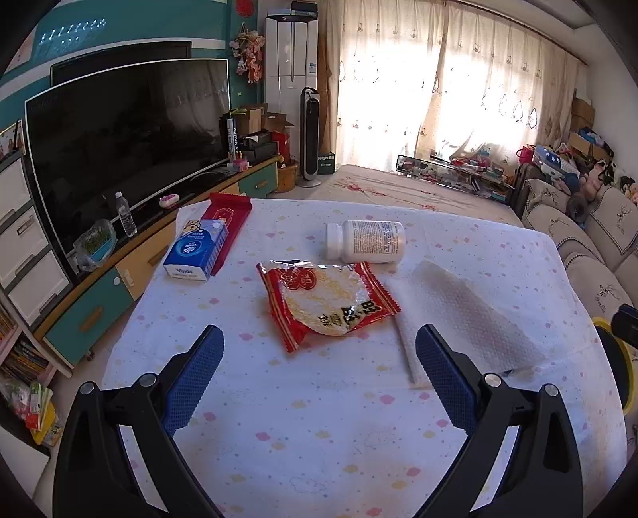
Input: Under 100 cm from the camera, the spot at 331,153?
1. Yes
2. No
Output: 2.
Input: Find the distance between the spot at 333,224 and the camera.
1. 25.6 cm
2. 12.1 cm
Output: 1.
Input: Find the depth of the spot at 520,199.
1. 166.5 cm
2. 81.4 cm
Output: 1.
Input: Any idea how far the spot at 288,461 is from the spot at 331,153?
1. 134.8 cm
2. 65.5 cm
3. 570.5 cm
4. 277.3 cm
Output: 4.
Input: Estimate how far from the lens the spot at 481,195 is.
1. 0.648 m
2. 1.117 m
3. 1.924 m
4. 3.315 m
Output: 3.
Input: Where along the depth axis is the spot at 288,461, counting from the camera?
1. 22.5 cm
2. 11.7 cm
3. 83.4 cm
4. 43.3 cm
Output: 2.
